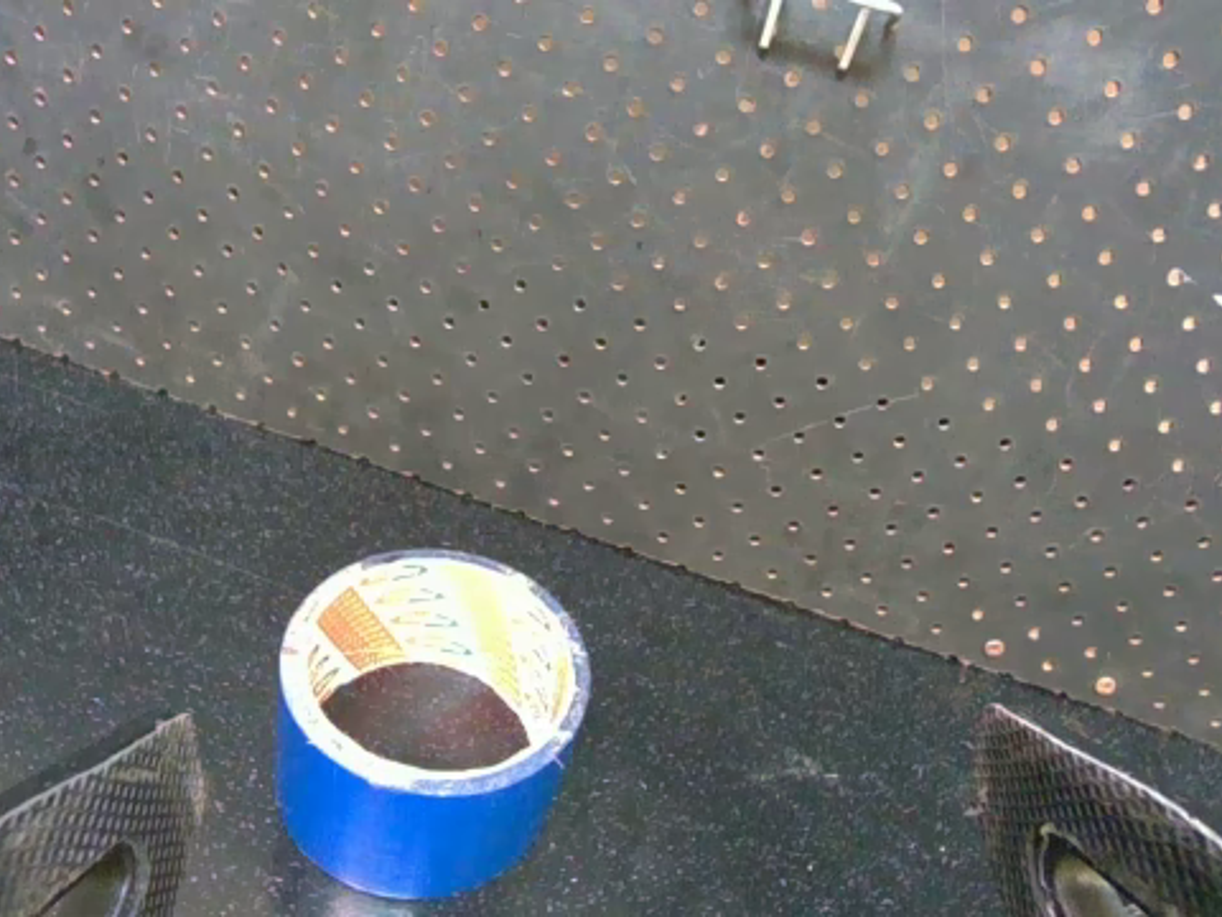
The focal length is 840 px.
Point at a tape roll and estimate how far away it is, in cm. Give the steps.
Pixel: (416, 829)
Edges: (278, 718), (576, 731)
Size in the image = √((576 − 278)² + (731 − 718)²) = 298 px
Physical size ≈ 8.0 cm
Distance from the camera = focal length × physical size ÷ size in the image = 840 × 8.0 ÷ 298 = 22.6 cm
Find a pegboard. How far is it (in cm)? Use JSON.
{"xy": [912, 332], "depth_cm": 32.0}
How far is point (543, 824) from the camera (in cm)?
25.8
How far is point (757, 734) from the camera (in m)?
0.311
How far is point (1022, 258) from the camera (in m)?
0.301
